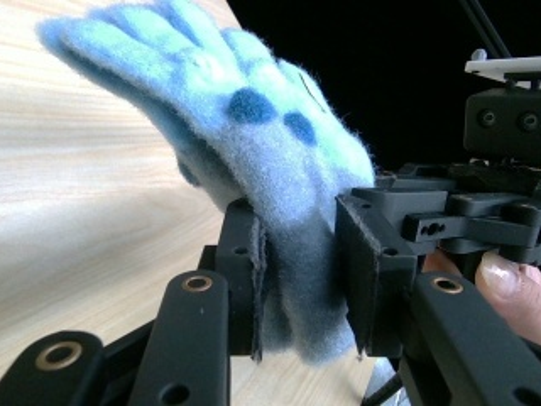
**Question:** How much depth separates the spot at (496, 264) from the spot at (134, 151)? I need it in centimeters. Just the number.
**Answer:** 11.9

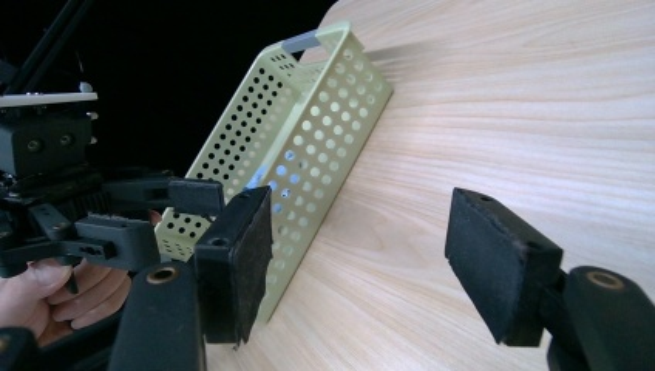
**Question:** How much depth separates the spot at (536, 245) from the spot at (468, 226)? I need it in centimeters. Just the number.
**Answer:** 2.1

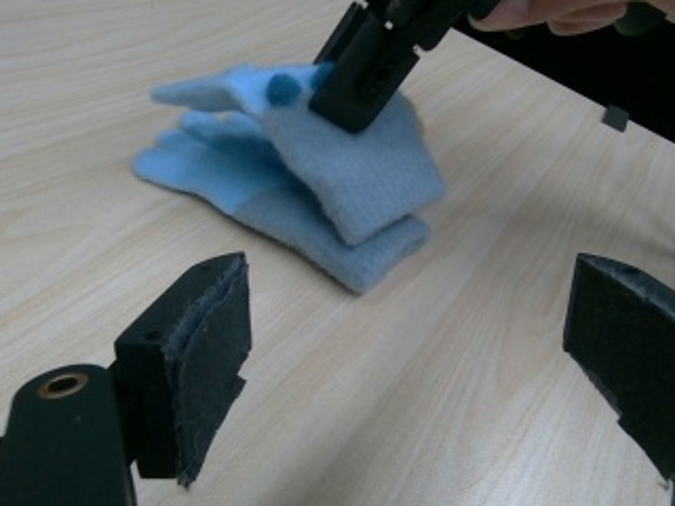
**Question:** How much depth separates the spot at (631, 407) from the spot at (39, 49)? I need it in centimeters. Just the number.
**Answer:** 18.8

